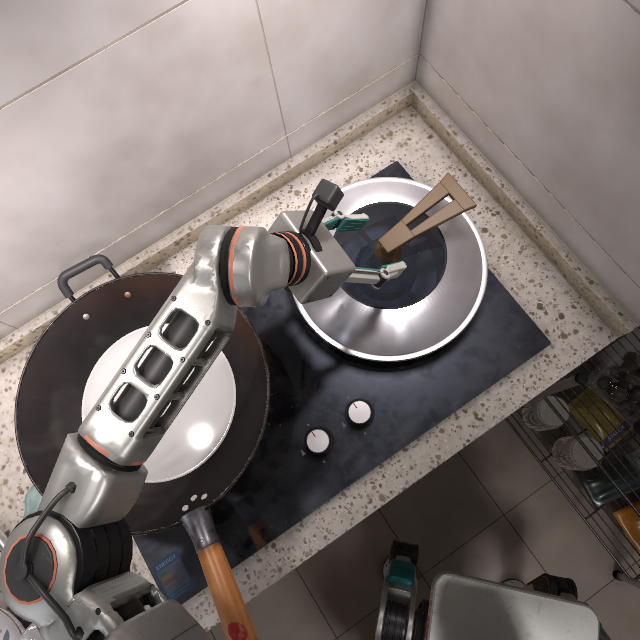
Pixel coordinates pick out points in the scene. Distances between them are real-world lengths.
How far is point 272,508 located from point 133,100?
60.0 cm

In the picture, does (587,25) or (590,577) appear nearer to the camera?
(587,25)

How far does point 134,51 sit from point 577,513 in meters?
1.58

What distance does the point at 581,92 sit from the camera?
0.61m

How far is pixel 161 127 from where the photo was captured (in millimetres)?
668

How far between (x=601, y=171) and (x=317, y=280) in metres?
0.41

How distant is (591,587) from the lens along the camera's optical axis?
1413 millimetres

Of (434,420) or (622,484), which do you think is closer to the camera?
(434,420)

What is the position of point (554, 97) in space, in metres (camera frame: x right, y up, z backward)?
(0.306, 0.291, -0.653)

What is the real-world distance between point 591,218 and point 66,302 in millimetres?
846

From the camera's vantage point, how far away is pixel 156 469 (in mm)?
721

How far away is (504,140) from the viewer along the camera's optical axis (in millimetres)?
796

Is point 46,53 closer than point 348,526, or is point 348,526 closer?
point 46,53

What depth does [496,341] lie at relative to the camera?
0.81 metres

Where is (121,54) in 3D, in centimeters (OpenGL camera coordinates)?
(-21.8, 29.2, -55.0)

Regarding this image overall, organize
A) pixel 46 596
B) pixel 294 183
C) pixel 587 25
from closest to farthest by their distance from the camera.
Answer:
pixel 46 596 → pixel 587 25 → pixel 294 183

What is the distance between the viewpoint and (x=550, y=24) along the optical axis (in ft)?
1.94

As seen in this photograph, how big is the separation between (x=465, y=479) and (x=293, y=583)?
59.8 centimetres

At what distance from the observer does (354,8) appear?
69.2cm

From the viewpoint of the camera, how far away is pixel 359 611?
144.1cm

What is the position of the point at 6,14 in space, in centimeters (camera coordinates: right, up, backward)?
(-28.5, 27.8, -45.5)

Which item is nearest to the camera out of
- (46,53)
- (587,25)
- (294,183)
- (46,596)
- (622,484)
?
(46,596)

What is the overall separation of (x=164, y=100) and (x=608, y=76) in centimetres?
52.8
